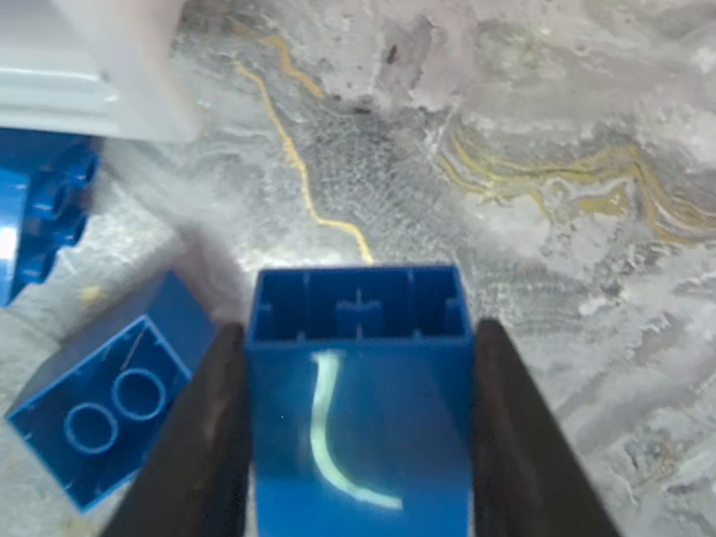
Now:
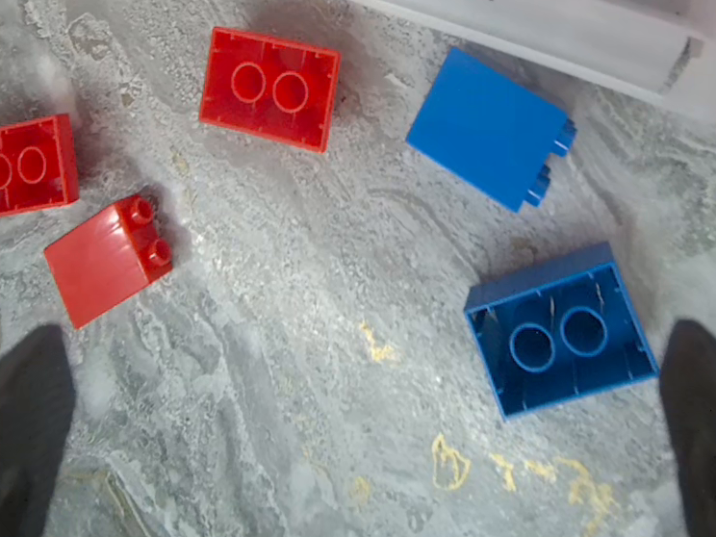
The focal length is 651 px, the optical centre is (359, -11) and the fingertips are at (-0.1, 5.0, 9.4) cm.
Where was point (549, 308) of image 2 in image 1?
[98, 381]
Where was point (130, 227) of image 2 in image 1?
out of view
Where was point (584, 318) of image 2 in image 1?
[136, 379]
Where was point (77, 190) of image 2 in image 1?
out of view
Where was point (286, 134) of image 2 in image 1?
out of view
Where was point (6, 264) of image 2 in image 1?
out of view
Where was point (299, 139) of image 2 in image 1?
out of view
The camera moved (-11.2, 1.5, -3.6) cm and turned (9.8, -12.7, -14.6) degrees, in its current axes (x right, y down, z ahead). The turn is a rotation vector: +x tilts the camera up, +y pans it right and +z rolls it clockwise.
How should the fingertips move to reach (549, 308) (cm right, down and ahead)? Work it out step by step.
Same point in image 1: (98, 381)
Lens distortion: small
Corrected for the turn = (98, 381) rotated by (-9.8, 12.7, 14.6) degrees = (128, 442)
Disparity in x = 128 - 549 = -421 px
Pixels from centre = 128 - 359 = -231 px
Depth = (focal length · move right - pixels from centre · move ahead) / disparity = (651 · (-11.2) - (-231) · (-3.6)) / (-421) = (-7291.2 - 831.6) / (-421) = -8122.8 / (-421) = 19.3 cm
Right of the camera ≈ 5.6 cm
Down from the camera ≈ 8.9 cm
From the fingertips = (right, down, depth) - fingertips = (5.6, 8.9, 19.3) - (-0.1, 5.0, 9.4) = (5.7, 3.9, 9.9) cm
Between the fingers? no
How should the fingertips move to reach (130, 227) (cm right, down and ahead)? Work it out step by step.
Same point in image 1: out of view, so can't triangulate
Depth by eye ≈ 24.5 cm
Right of the camera ≈ -8.7 cm
Down from the camera ≈ 8.4 cm
From the fingertips = (right, down, depth) - fingertips = (-8.7, 8.4, 24.5) - (-0.1, 5.0, 9.4) = (-8.6, 3.4, 15.1) cm
Between the fingers? no
